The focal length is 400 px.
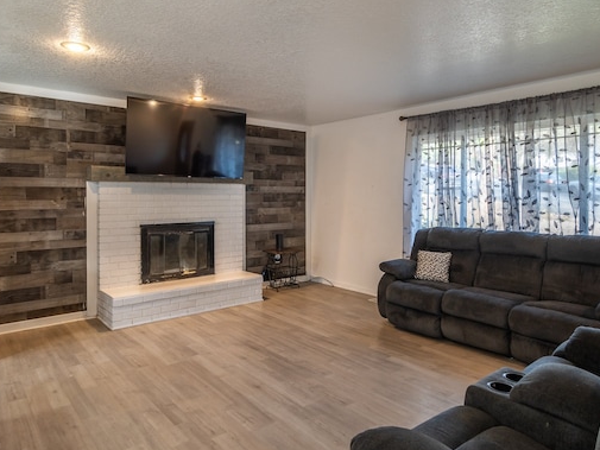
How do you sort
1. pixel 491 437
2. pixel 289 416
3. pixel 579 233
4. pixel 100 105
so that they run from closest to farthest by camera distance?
1. pixel 491 437
2. pixel 289 416
3. pixel 579 233
4. pixel 100 105

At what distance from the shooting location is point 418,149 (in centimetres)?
496

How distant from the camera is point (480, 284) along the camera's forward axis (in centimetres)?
412

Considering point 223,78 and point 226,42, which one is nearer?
point 226,42

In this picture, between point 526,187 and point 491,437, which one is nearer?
point 491,437

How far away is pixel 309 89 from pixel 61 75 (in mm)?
2426

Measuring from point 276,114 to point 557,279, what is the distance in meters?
3.97

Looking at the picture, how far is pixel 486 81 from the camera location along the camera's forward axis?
3972 millimetres

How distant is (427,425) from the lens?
1.65 metres

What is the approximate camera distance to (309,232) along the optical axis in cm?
672

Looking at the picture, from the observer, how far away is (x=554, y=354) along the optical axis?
2361 millimetres

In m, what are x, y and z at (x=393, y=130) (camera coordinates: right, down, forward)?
(1.27, -1.29, 5.33)

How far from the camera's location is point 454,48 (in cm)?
304

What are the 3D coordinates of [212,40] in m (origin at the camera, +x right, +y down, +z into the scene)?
(-0.65, -1.36, 2.92)

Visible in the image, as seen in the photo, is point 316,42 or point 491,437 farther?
point 316,42

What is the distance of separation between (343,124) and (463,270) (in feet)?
9.57

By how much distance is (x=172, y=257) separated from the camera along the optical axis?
5.16 metres

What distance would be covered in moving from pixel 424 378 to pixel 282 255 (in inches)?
138

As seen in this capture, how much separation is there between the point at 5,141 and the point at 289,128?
12.2ft

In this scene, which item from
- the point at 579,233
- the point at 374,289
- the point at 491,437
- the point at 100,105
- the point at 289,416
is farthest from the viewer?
the point at 374,289

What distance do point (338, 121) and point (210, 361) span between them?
13.5ft

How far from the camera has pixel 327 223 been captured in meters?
6.43

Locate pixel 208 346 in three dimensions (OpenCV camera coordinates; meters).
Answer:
(-0.86, 1.15, 3.78)
